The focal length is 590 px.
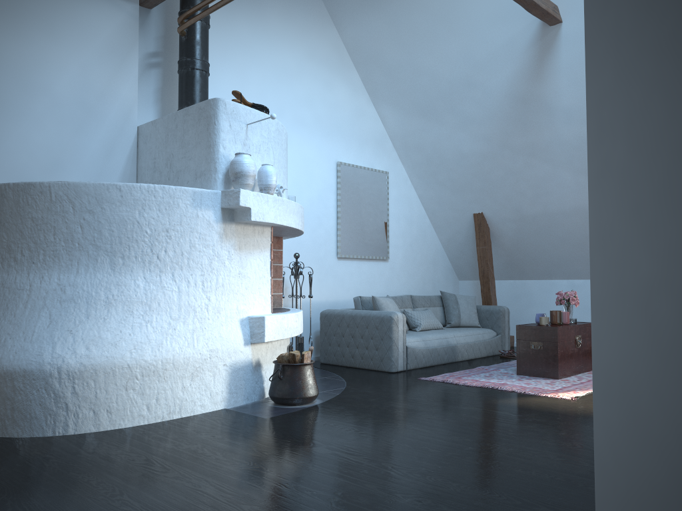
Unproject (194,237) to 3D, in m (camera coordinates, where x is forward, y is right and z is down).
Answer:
(4.25, -1.05, -0.13)

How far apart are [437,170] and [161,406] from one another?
5.25 meters

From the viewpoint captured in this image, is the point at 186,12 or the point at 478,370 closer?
the point at 186,12

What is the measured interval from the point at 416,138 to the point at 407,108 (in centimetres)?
45

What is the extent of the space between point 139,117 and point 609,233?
17.3 feet

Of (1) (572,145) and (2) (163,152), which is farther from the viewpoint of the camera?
(1) (572,145)

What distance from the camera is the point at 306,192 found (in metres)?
6.93

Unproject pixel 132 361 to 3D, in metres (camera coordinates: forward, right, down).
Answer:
(3.74, -1.32, 0.67)

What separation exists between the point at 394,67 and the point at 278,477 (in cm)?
573

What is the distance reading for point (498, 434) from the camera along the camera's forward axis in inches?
138

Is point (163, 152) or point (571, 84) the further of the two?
point (571, 84)

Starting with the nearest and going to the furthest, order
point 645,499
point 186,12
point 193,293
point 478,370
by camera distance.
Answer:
1. point 645,499
2. point 193,293
3. point 186,12
4. point 478,370

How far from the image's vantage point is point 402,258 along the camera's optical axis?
8.17 m

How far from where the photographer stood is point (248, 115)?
184 inches

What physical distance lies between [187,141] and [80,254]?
4.15 ft

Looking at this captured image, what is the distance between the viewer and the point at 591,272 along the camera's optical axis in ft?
2.98

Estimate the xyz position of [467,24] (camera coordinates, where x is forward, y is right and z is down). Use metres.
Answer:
(6.42, 1.38, -2.51)

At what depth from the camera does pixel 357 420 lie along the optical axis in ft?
12.7

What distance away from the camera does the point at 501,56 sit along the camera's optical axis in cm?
644

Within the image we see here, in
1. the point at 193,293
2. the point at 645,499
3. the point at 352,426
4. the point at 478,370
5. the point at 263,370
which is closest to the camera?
the point at 645,499

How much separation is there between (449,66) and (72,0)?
4004 mm

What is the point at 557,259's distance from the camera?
784cm

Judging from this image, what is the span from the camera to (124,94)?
16.9 feet
